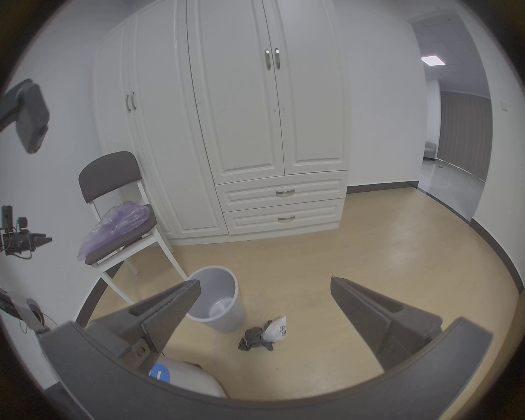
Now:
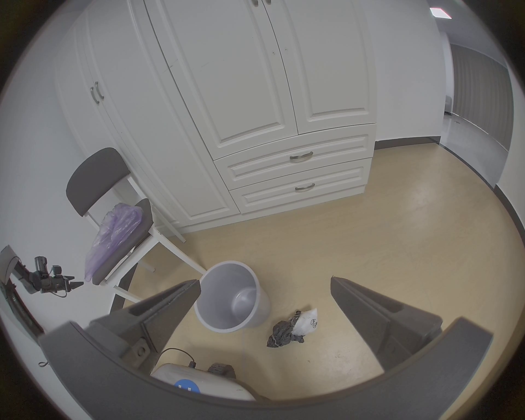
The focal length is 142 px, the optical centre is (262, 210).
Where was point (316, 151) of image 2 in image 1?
[298, 189]
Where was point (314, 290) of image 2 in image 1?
[286, 305]
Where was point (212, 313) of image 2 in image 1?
[192, 310]
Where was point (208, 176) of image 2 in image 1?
[207, 197]
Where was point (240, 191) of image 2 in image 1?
[231, 214]
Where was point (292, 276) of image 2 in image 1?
[268, 291]
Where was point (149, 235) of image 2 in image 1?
[149, 234]
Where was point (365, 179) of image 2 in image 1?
[339, 216]
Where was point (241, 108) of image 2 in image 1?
[244, 148]
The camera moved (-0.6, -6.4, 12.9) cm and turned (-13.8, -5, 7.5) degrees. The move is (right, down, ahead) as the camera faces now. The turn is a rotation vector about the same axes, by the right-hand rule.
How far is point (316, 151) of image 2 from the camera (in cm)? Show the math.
In image 1: (298, 189)
Lens distortion: too large to triangulate
Depth by eye ≈ 60.0 cm
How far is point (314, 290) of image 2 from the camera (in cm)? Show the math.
In image 1: (286, 305)
Lens distortion: too large to triangulate
Depth by eye ≈ 52.4 cm
